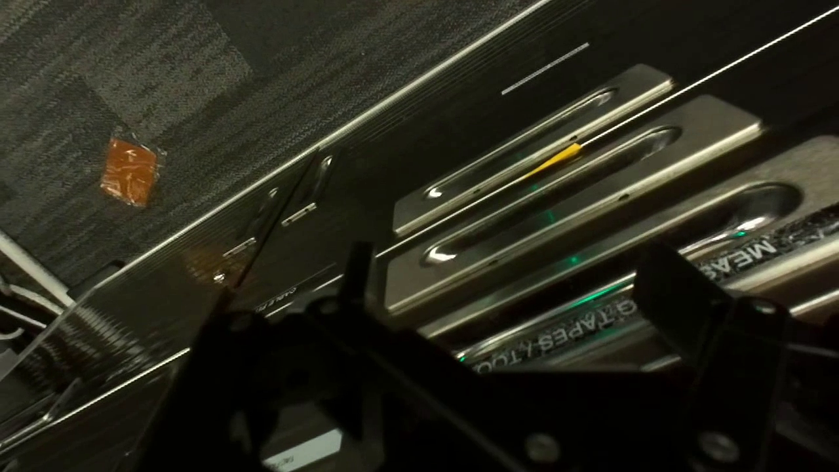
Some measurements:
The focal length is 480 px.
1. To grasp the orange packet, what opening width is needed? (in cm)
11.3
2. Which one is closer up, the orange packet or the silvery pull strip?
silvery pull strip
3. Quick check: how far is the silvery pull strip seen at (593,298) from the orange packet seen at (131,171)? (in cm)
117.1
